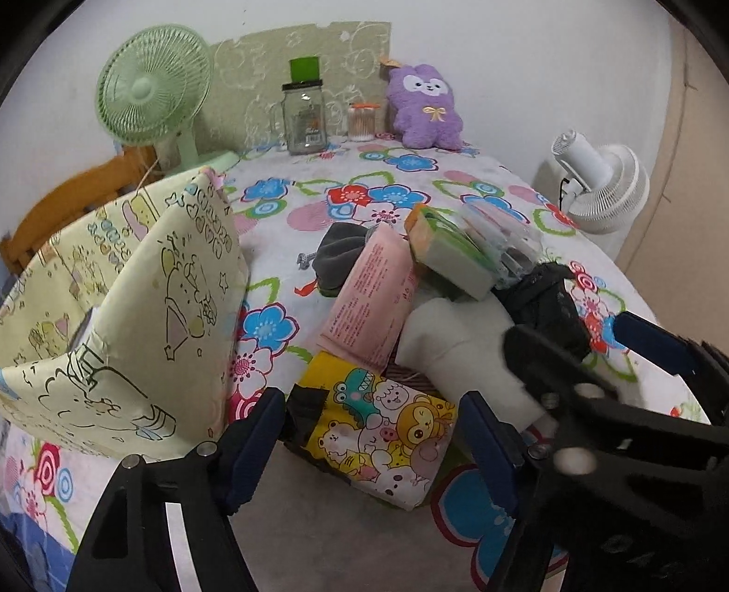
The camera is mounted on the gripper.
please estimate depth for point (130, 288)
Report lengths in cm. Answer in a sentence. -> The distance between the camera and point (130, 288) comes out to 7.2 centimeters.
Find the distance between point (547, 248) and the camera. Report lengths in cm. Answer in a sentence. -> The range from the camera to point (547, 248) is 24.4 centimeters.
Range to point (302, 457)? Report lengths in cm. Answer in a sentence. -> Along the camera's viewing axis, point (302, 457) is 10.9 centimeters out.
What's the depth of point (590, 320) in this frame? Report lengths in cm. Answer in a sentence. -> Point (590, 320) appears at a camera distance of 17.6 centimeters.
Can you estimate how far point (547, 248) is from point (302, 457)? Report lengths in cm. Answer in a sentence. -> The distance of point (302, 457) from point (547, 248) is about 27.8 centimeters.
